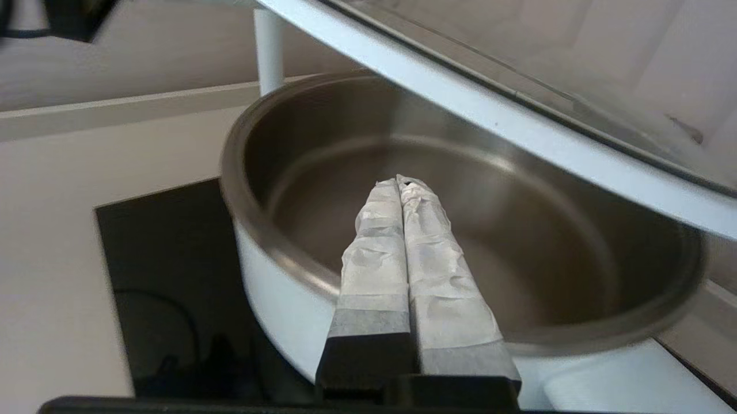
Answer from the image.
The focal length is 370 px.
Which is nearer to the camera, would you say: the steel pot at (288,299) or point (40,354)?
The steel pot at (288,299).
